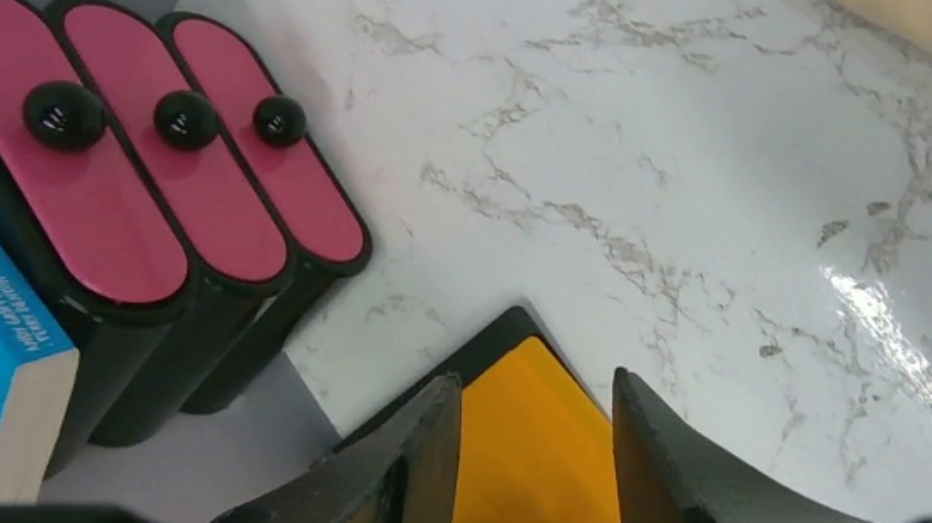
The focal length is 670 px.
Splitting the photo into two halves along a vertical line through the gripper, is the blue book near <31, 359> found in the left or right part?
left
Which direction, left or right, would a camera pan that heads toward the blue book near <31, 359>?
left
